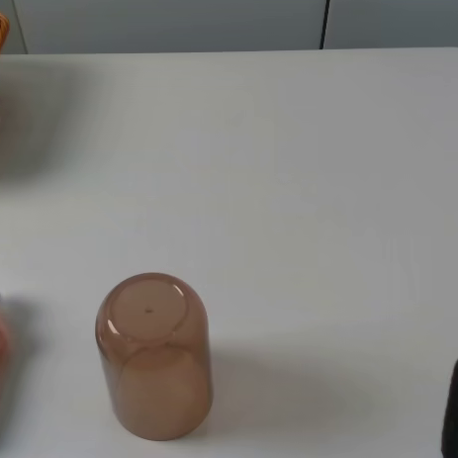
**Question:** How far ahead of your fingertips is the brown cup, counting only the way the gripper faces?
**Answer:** 0.161 m

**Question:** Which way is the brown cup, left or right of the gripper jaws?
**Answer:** left

